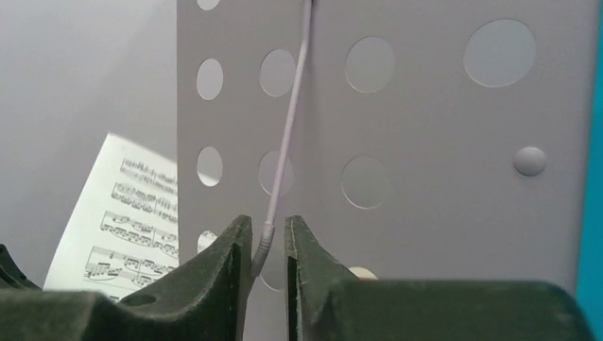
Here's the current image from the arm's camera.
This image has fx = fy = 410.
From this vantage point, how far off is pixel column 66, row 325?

Around 3.4 centimetres.

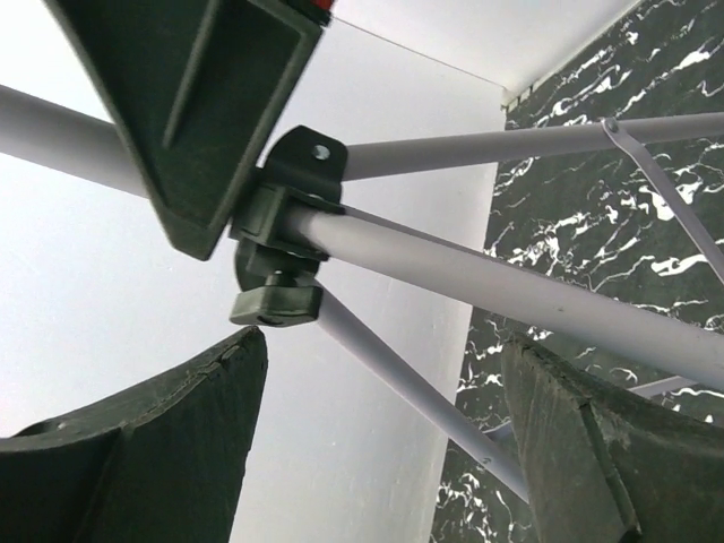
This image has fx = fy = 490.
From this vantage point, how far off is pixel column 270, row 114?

Around 13.1 centimetres.

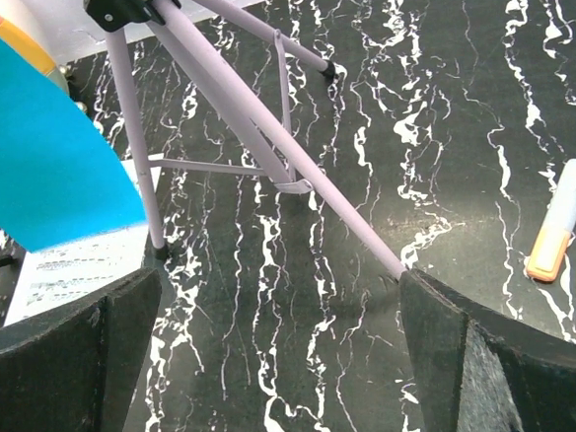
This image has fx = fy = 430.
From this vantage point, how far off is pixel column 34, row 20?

Around 71.7 centimetres.

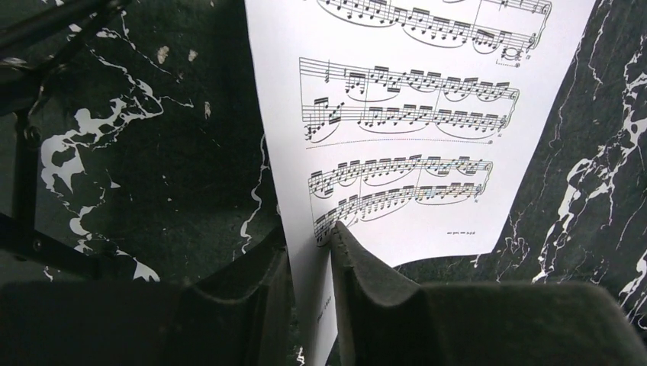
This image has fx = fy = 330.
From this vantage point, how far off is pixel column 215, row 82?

Around 14.8 centimetres.

